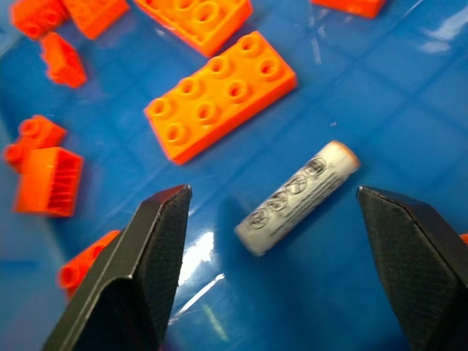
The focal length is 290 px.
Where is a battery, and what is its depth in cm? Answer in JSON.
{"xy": [297, 196], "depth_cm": 10.4}
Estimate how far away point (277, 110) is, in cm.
12.9
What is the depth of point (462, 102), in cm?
10.8
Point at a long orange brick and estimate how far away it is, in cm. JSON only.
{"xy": [220, 94], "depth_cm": 12.8}
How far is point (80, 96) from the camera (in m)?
0.174
